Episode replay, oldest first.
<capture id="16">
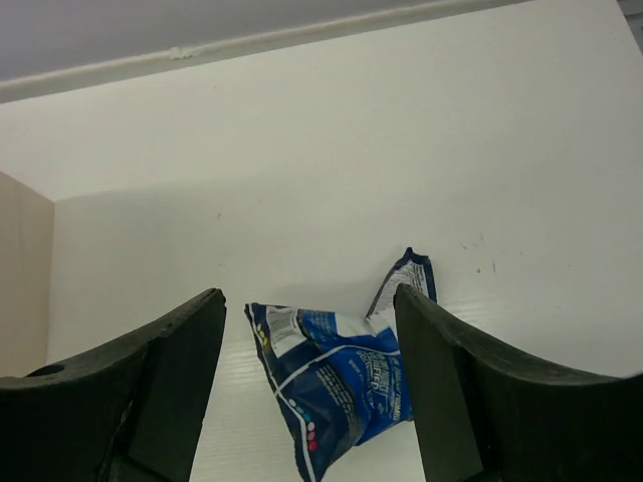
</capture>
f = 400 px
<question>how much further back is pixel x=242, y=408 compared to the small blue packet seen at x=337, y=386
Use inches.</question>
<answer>3 inches.</answer>
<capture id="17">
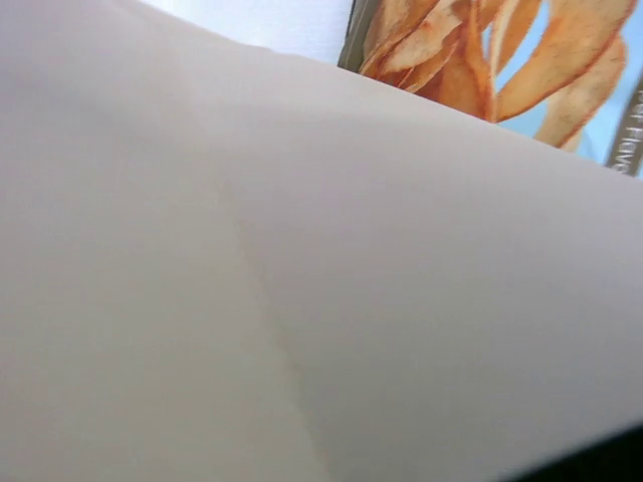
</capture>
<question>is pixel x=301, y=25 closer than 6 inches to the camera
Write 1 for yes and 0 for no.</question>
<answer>0</answer>
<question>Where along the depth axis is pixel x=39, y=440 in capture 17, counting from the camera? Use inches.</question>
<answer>2 inches.</answer>
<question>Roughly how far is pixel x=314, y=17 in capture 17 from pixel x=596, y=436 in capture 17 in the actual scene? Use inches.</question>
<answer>11 inches.</answer>
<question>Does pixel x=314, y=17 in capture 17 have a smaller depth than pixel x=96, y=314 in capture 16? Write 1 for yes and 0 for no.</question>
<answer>1</answer>
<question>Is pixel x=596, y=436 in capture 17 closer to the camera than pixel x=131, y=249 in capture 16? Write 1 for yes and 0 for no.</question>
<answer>1</answer>
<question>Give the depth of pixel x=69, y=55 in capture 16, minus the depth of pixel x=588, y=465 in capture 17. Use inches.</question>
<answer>16 inches.</answer>
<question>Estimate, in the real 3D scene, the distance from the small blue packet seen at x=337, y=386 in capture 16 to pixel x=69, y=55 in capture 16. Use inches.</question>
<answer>19 inches.</answer>
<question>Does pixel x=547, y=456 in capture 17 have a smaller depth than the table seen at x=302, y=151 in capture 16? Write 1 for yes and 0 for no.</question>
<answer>1</answer>
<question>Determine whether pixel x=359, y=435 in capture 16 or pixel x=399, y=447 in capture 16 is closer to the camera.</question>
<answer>Pixel x=359, y=435 in capture 16.</answer>
